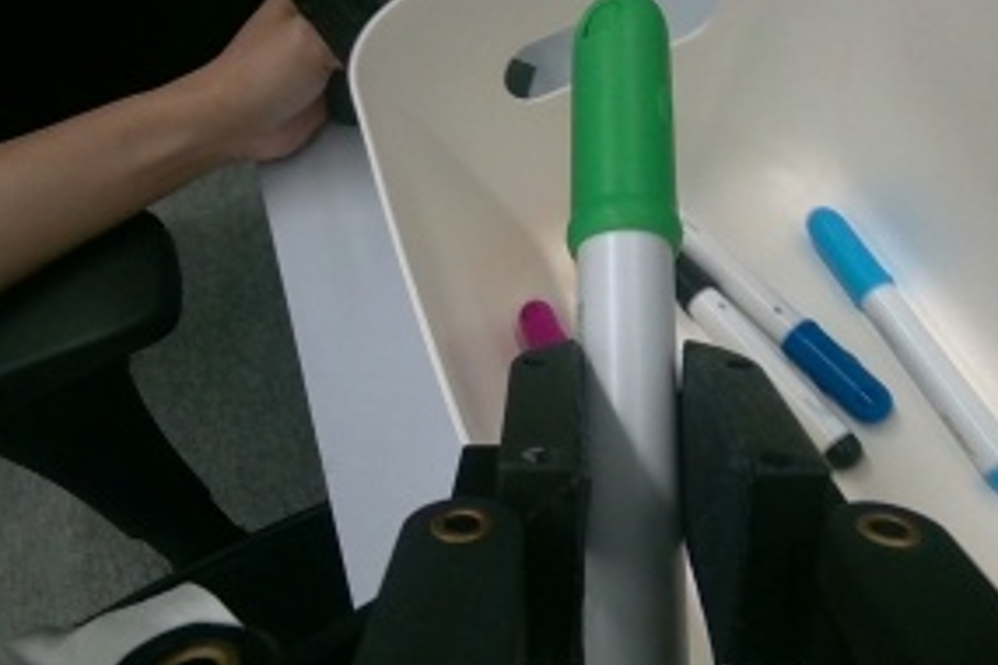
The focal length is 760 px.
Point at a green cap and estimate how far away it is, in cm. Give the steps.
Location: (621, 47)
Edges: (576, 120), (670, 120)
Size in pixels = 670 - 576 = 94 px
True size: about 1.7 cm
Distance = focal length * true size / size in pixels = 760 * 1.7 / 94 = 13.7 cm
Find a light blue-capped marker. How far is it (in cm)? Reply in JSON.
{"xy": [971, 425], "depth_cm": 27.3}
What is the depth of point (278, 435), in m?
1.147
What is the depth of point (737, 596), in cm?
7.6
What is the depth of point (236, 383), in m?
1.205
